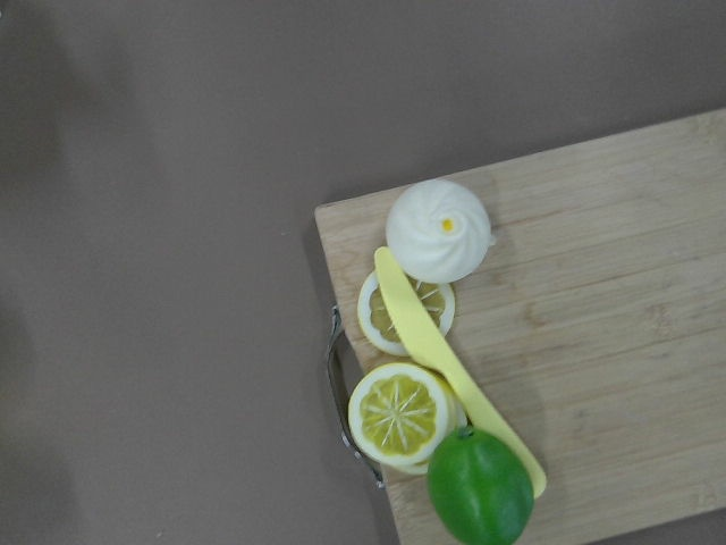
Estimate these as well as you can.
<question>Give the depth of the yellow knife relative to the camera. [mm] Use a full sentence.</question>
<answer>From the viewpoint of this photo, the yellow knife is 312 mm away.</answer>
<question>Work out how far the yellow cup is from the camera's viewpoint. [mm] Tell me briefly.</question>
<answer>I can't find the yellow cup in this picture.</answer>
<question>What's the distance from my viewpoint to the white bun? [mm] Tell me briefly.</question>
<answer>The depth at the white bun is 283 mm.</answer>
